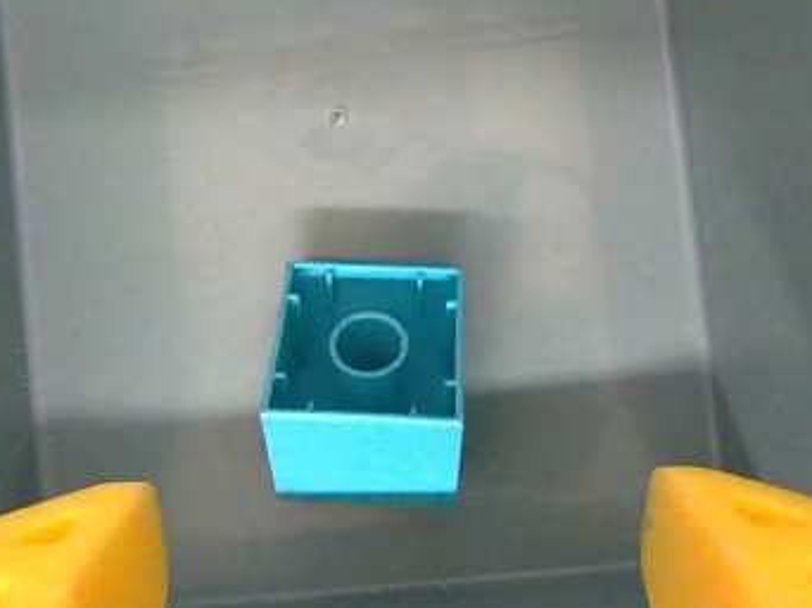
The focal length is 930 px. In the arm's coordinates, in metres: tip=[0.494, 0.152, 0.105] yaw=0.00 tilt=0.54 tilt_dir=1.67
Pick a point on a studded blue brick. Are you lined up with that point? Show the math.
Studded blue brick: pixel (359, 414)
Where the gripper would land: (420, 428)
Offset right in the picture ≈ -0.010 m
Offset up in the picture ≈ 0.003 m
Picture right, in the arm's axes = (cos(yaw), sin(yaw)) = (cos(0.00), sin(0.00)) = (1.000, 0.000)
Picture up, in the arm's axes = (-sin(yaw), cos(yaw)) = (0.000, 1.000)
Move = offset right · picture right + offset up · picture up = -0.010 · (1.000, 0.000) + 0.003 · (0.000, 1.000) = (-0.010, 0.003) m
New position = tip + move = (0.494, 0.152) + (-0.010, 0.003) = (0.484, 0.155) m
Length of the move = √((-0.010)² + 0.003²) = 0.010 m
Lined up (within 0.02 m)? 0.010 < 0.02, so yes
